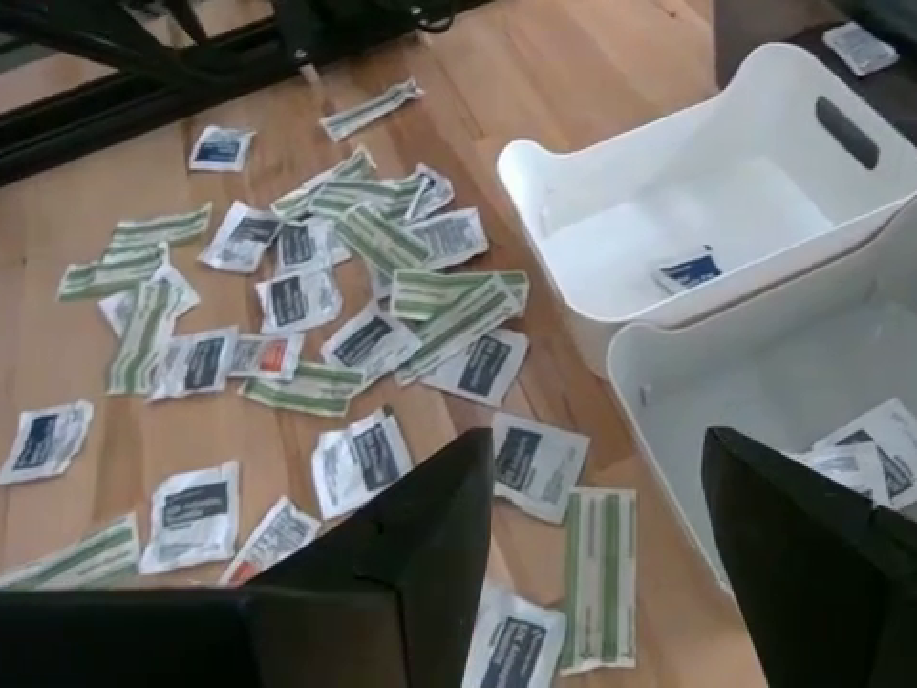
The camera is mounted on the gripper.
If this photo were printed as a transparency, would the green-and-white strip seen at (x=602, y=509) appear on the right or left when viewed face-down? Answer in JSON. Answer: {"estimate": "left"}
The green-and-white strip sits toward which compass direction, west or east, if this photo was taken with the camera level and looking south? Answer in JSON. Answer: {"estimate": "west"}
